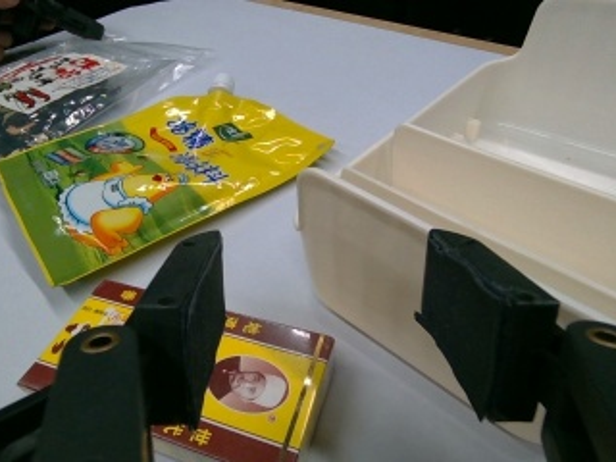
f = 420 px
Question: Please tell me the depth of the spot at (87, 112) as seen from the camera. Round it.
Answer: 35 cm.

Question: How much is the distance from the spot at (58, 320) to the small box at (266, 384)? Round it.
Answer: 13 cm.

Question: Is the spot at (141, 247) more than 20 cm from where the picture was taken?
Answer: Yep.

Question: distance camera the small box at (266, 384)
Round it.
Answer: 16 cm.

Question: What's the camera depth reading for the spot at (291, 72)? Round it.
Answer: 42 cm.

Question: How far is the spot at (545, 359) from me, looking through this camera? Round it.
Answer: 7 cm.

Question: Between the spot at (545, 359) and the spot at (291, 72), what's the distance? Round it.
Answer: 40 cm.

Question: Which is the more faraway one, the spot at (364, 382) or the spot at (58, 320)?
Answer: The spot at (58, 320).

